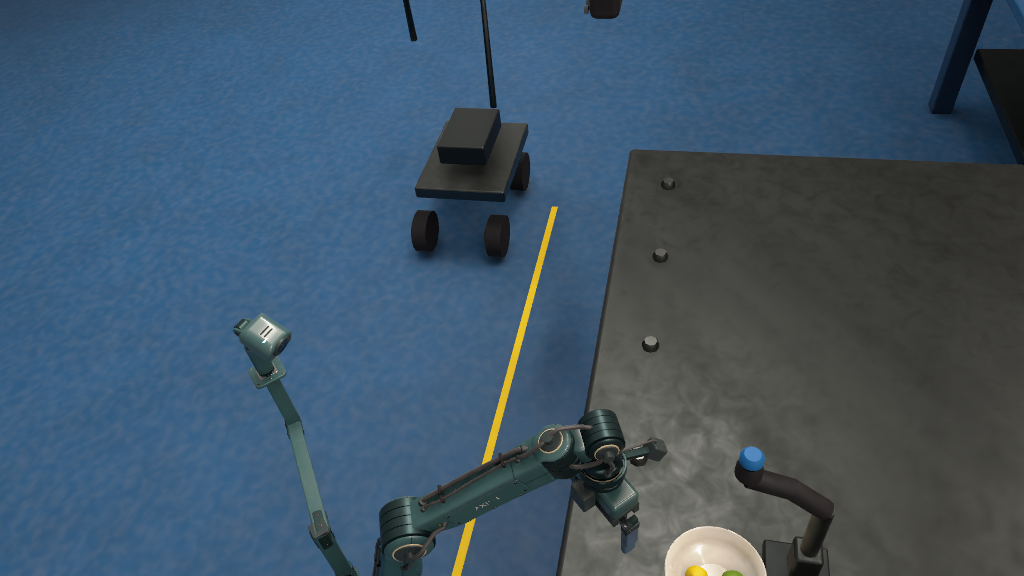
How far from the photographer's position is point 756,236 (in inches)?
83.71

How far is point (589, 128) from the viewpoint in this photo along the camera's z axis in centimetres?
419.4

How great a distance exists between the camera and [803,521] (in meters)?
1.521

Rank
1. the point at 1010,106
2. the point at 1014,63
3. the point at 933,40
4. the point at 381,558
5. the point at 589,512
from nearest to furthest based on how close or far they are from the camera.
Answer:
1. the point at 381,558
2. the point at 589,512
3. the point at 1010,106
4. the point at 1014,63
5. the point at 933,40

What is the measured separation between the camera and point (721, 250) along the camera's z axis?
6.891 feet

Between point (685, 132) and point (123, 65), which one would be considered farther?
point (123, 65)

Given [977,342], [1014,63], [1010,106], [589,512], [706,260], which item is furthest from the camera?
[1014,63]

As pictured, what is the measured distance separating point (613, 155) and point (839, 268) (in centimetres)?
212.1

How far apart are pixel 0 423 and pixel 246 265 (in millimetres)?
1211

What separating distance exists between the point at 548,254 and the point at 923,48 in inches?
109.75

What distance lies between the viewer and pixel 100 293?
11.879 ft

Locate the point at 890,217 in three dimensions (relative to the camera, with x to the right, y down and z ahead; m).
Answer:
(1.088, -0.203, 2.126)

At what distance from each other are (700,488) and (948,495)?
19.70 inches

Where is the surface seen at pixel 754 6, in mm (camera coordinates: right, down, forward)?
(1645, -1909, 5014)

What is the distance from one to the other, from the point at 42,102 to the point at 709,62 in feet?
14.669

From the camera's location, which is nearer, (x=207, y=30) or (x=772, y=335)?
(x=772, y=335)

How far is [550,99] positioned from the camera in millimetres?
4449

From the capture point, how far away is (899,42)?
450.6 centimetres

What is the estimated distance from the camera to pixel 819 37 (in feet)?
15.231

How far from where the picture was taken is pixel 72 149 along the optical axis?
4.598 m

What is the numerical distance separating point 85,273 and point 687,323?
3187 millimetres

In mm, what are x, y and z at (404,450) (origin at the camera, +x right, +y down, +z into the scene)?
(-409, 618, 2812)

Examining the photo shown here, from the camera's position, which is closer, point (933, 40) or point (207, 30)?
point (933, 40)
